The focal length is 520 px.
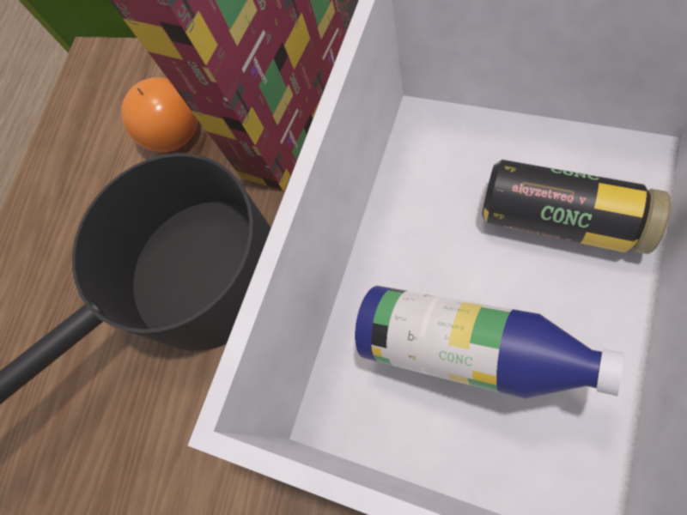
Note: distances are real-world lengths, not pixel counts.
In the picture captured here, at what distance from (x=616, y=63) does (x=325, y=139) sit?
10.35 inches

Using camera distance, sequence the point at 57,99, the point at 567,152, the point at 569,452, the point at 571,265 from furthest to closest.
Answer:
the point at 57,99 > the point at 567,152 > the point at 571,265 > the point at 569,452

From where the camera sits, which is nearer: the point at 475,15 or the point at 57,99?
the point at 475,15

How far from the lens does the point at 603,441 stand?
0.425m

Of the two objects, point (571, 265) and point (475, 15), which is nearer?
point (475, 15)

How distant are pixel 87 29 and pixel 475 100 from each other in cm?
109.6

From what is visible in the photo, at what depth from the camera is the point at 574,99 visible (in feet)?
1.637

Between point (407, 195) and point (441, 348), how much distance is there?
0.196 m

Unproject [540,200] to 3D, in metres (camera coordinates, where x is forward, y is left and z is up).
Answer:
(0.446, -0.168, 0.049)

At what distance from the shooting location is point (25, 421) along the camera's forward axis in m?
0.526

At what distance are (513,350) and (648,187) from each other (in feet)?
0.813

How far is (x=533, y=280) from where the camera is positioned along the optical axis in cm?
48.0

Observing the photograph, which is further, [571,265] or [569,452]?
[571,265]

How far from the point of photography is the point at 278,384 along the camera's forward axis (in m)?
0.408

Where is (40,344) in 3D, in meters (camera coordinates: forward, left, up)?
(0.435, 0.251, -0.072)

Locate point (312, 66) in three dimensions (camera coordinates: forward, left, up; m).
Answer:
(0.535, 0.032, 0.195)

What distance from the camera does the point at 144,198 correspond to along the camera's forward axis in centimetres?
53.1

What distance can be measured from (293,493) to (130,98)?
1.399ft

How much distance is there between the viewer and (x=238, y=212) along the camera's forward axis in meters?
0.561

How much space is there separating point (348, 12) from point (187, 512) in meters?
0.904

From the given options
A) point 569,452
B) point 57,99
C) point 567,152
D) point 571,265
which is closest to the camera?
point 569,452

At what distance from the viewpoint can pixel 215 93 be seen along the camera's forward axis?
41.7 centimetres

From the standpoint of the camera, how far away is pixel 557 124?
531mm
